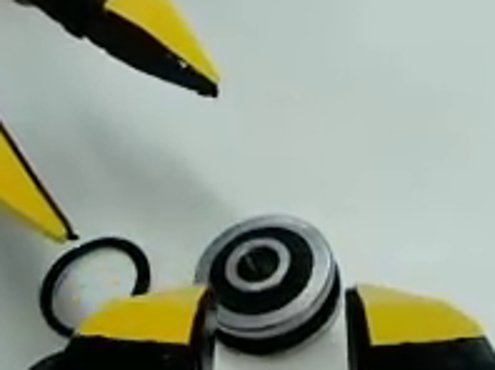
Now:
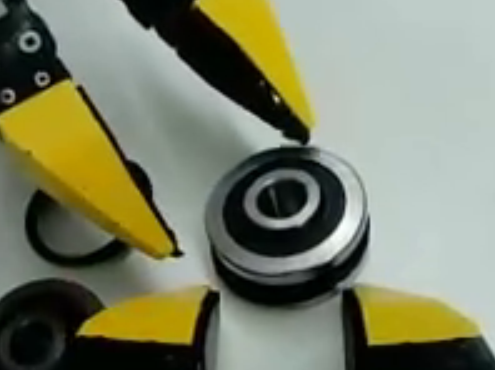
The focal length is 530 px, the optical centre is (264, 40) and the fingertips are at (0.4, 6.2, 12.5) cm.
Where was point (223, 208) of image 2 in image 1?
[209, 276]
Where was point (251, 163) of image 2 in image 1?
[227, 235]
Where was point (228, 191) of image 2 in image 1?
[211, 262]
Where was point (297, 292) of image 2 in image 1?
[279, 341]
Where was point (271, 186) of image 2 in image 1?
[247, 254]
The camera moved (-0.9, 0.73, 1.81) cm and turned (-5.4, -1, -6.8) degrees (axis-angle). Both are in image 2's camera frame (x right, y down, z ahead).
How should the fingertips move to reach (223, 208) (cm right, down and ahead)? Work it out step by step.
Same point in image 1: (209, 276)
Lens distortion: too large to triangulate
Depth by eye ≈ 13.3 cm
Right of the camera ≈ -1.1 cm
Down from the camera ≈ 4.4 cm
From the fingertips = (right, down, depth) - fingertips = (-1.1, 4.4, 13.3) - (0.4, 6.2, 12.5) = (-1.5, -1.8, 0.8) cm
Would the fingertips close on that exact spot? maybe
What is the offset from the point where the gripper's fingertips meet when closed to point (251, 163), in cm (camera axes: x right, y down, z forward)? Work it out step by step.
Same point in image 1: (227, 235)
Lens distortion: too large to triangulate
Depth by eye ≈ 14.2 cm
Right of the camera = (x - centre x) · depth / focal length = (251 - 264) · 14.2 / 530 = -0.3 cm
Down from the camera = (y - centre y) · depth / focal length = (163 - 40) · 14.2 / 530 = 3.3 cm
From the fingertips = (right, down, depth) - fingertips = (-0.3, 3.3, 14.2) - (0.4, 6.2, 12.5) = (-0.7, -2.9, 1.7) cm
Would the fingertips close on that exact spot? no
